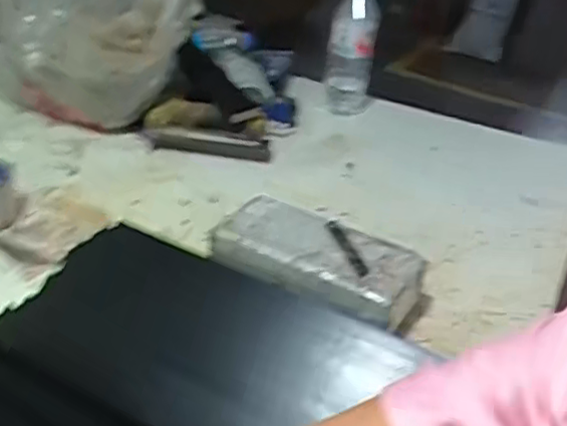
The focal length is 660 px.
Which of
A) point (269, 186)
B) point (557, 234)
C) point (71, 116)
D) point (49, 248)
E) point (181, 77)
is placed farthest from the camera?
point (181, 77)

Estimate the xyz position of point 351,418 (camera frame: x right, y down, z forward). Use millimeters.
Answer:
(35, 106, 339)

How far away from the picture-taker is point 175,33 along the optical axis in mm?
1013

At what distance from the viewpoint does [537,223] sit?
0.854 m

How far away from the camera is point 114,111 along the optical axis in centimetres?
100.9

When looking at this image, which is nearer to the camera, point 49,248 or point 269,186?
point 49,248

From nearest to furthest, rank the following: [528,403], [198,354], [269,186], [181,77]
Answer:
[528,403], [198,354], [269,186], [181,77]

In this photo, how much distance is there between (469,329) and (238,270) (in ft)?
0.814

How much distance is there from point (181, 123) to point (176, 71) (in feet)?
0.559

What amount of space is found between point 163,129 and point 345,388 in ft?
1.898

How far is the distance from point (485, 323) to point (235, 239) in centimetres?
27.8

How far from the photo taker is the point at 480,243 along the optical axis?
32.88 inches

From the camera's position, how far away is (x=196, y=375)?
51.8cm

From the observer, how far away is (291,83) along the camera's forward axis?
4.260 feet

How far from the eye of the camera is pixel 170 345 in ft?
1.808

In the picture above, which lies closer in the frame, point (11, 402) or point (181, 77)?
point (11, 402)

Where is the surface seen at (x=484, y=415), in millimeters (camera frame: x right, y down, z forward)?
(93, 94, 305)

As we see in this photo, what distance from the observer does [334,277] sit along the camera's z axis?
63.5 cm

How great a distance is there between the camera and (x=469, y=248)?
2.699 ft

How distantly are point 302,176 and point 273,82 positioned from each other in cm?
34.3

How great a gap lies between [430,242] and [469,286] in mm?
87

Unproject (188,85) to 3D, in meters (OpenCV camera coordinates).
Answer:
(-0.174, -0.231, 1.196)

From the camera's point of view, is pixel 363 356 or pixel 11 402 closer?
pixel 11 402
